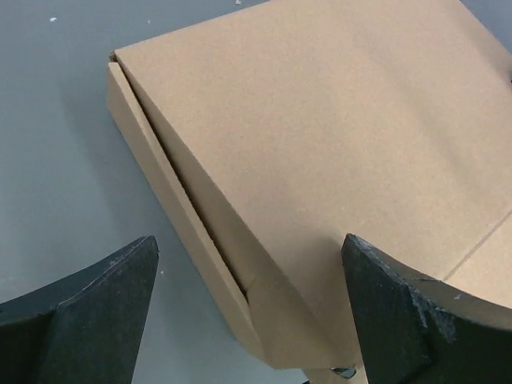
<question>Along the approach axis only, how far from the fingertips to the brown corrugated cardboard paper box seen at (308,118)?</question>
<answer>7cm.</answer>
<question>Check whether the end effector's approach axis comes within 1cm of the brown corrugated cardboard paper box.</question>
<answer>No.</answer>
